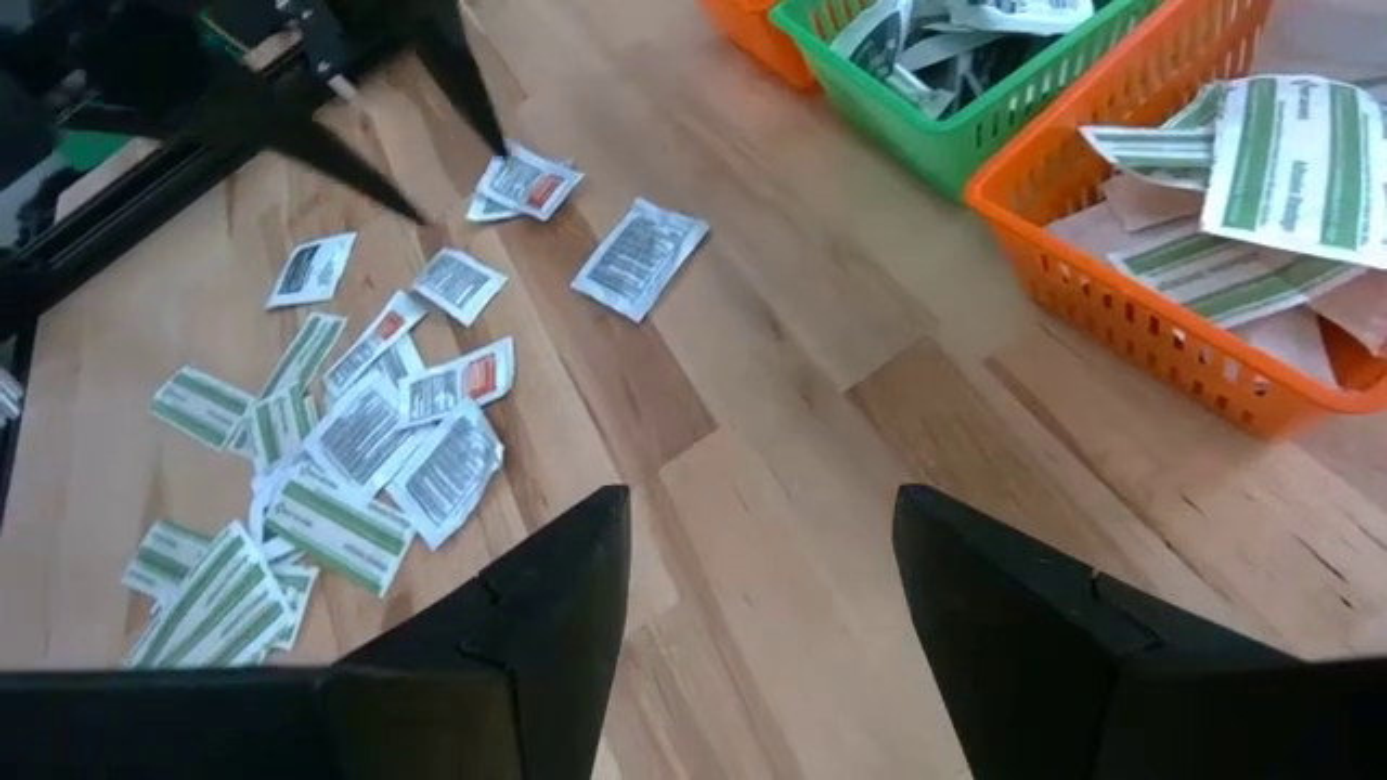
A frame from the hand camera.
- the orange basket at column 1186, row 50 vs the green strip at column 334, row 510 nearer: the orange basket
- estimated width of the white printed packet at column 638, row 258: 5.5 cm
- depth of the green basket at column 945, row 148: 23.3 cm
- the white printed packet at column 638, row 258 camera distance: 32.6 cm
